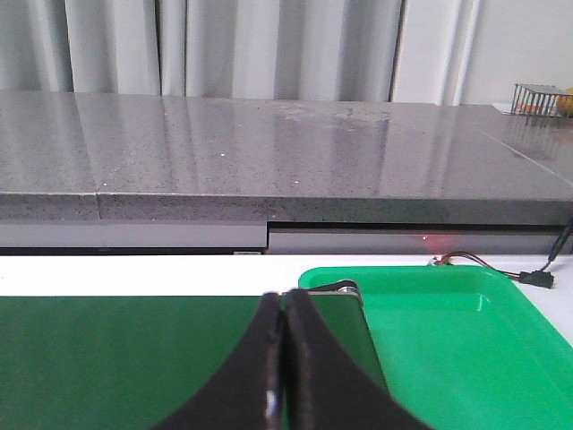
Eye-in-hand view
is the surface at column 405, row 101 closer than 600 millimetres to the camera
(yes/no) No.
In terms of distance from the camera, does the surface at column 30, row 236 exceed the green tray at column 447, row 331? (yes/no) Yes.
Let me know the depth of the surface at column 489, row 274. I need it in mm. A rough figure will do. 546 millimetres.
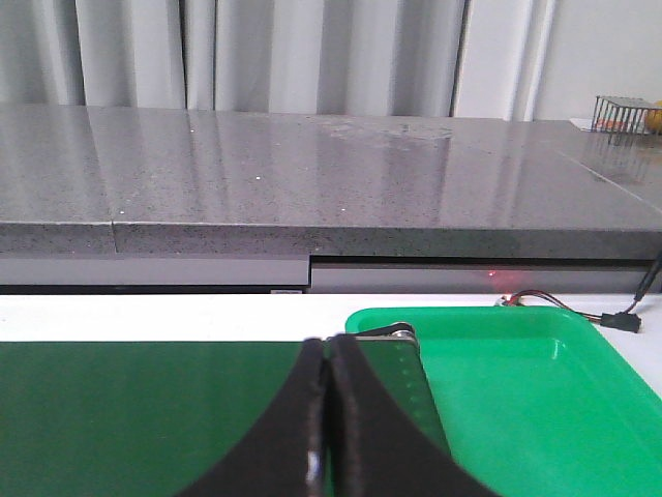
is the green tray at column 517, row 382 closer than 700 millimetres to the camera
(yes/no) Yes.
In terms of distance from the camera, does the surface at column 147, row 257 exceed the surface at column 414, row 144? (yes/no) No.
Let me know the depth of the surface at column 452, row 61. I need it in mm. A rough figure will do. 1122 millimetres.
